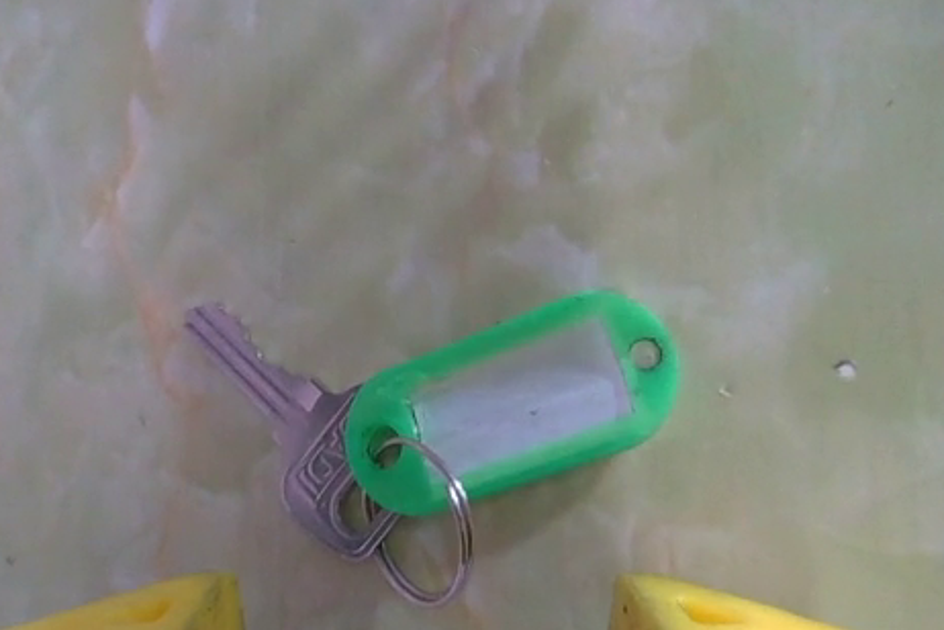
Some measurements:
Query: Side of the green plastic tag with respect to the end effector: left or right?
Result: Right.
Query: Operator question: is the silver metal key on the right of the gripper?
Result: No.
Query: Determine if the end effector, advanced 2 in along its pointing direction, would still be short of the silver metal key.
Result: No.
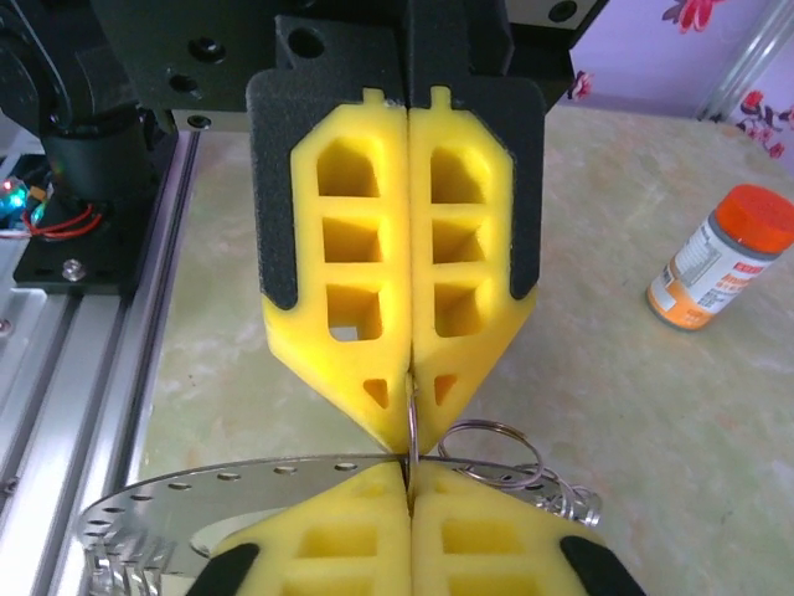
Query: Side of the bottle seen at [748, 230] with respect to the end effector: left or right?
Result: Right.
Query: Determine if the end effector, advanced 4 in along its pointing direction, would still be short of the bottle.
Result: Yes.
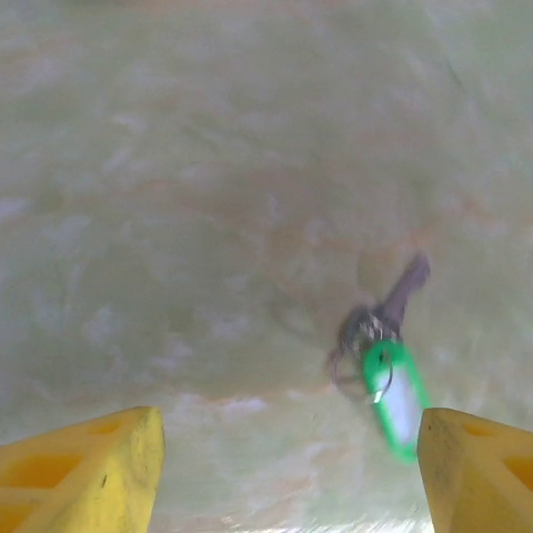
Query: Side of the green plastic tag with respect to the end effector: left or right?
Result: Right.
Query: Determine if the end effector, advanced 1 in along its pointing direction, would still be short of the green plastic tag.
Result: Yes.
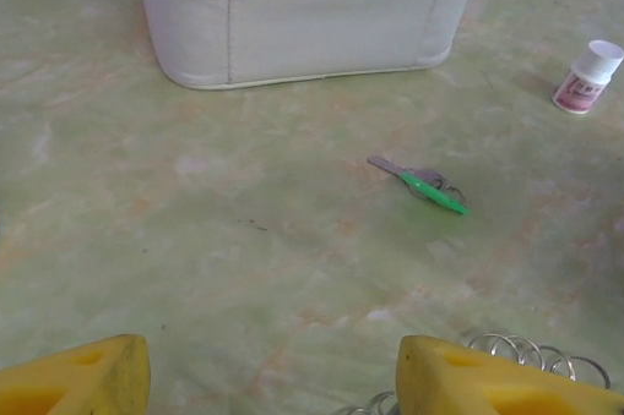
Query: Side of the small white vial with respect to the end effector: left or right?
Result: Right.
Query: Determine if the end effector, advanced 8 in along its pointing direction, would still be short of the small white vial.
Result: Yes.
